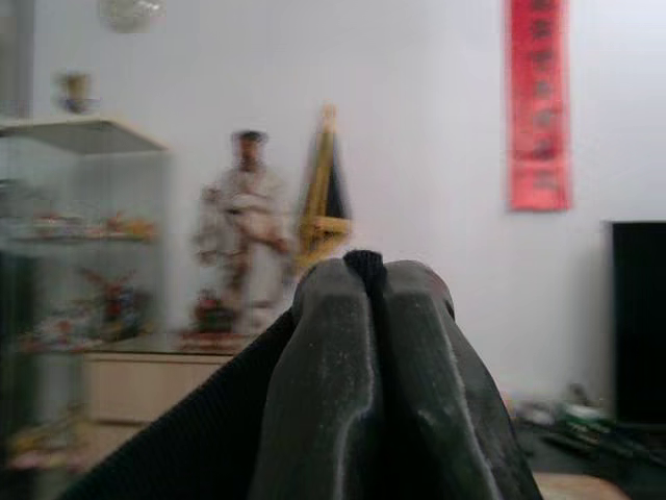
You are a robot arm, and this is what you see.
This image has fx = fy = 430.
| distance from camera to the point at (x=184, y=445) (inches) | 3.0 |
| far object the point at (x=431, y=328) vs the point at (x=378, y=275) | point at (x=378, y=275) |
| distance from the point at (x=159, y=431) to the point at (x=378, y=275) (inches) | 2.0 |
